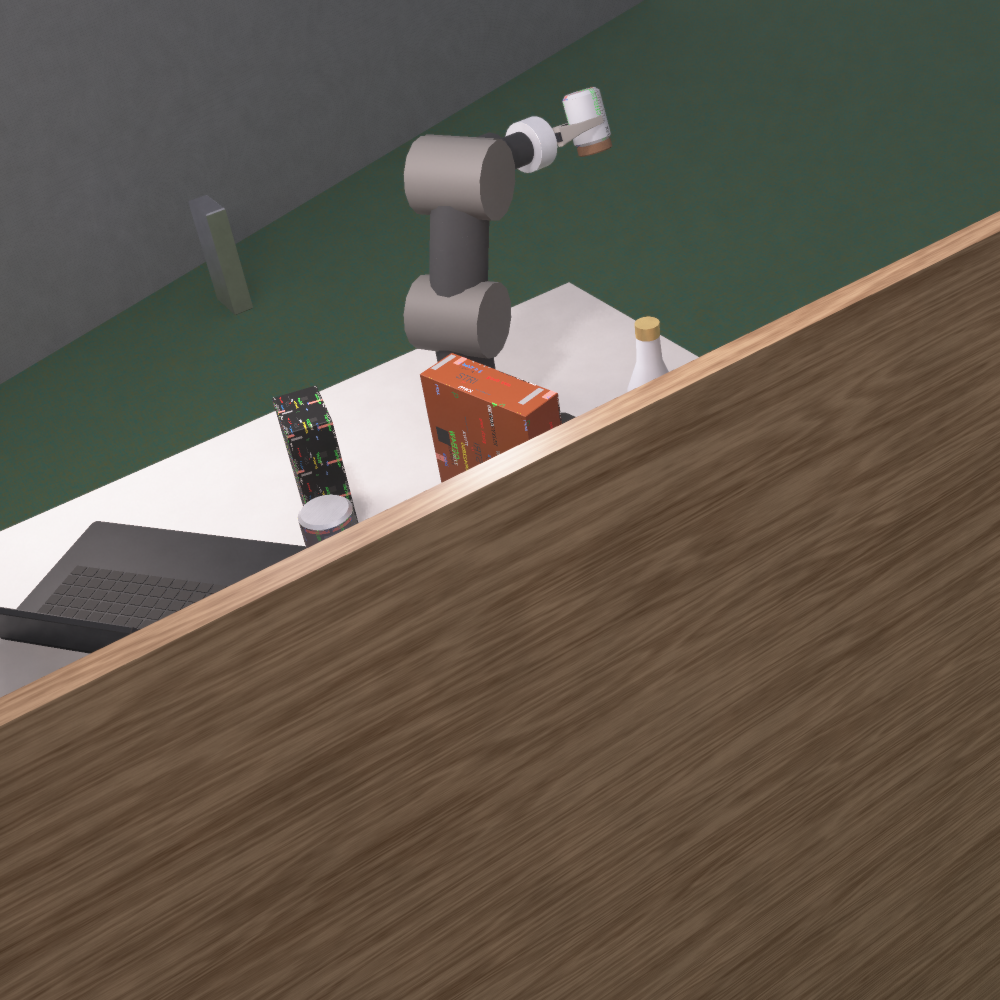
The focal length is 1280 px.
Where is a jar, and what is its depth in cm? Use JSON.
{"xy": [585, 111], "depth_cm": 199.7}
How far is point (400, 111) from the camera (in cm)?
503.6
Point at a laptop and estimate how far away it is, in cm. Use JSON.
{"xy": [130, 583], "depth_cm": 162.5}
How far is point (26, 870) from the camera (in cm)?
67.0
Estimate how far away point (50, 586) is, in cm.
164.2
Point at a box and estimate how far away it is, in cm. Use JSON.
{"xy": [312, 445], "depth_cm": 157.4}
